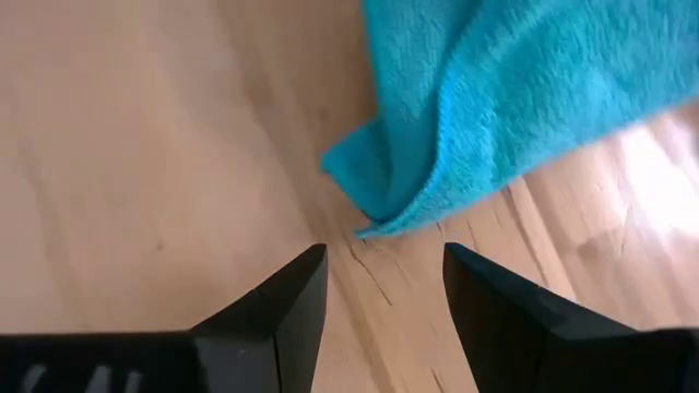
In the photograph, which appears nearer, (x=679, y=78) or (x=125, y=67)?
(x=125, y=67)

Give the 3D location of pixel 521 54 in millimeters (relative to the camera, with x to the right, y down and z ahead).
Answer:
(68, -59, 145)

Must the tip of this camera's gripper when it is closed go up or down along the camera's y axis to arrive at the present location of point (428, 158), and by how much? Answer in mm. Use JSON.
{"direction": "up", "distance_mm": 33}

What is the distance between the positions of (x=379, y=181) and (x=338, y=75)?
1.86 inches

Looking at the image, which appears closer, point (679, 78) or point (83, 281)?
point (83, 281)

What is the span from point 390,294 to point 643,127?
0.492ft

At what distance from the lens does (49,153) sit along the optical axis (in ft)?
0.398

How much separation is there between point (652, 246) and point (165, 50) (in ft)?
0.741

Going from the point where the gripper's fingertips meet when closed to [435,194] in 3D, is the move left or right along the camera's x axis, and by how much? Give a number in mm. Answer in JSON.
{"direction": "right", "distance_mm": 20}

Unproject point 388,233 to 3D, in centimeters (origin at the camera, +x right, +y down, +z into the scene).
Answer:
(1.2, 1.4, 13.8)

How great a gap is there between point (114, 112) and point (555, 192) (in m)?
0.181

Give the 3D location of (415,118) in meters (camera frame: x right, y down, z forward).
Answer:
(0.023, -0.031, 0.137)

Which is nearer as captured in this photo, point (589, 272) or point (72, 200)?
point (72, 200)

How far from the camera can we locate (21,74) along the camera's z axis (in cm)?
12.4

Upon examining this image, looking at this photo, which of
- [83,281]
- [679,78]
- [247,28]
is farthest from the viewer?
[679,78]

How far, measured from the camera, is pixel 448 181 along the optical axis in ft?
0.453

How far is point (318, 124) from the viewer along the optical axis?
141mm

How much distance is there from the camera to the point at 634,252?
0.159m

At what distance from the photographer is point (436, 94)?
13.8 centimetres

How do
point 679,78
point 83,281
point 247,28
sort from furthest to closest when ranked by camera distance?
1. point 679,78
2. point 247,28
3. point 83,281

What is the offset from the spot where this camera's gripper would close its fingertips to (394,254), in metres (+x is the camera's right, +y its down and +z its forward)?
(0.004, 0.004, 0.030)

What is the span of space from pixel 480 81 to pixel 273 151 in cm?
8.8

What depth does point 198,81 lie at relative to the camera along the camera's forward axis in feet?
0.442

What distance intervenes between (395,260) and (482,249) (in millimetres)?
37

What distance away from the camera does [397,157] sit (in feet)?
0.453

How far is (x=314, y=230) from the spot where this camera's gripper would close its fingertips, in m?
0.037

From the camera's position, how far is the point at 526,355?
63 mm
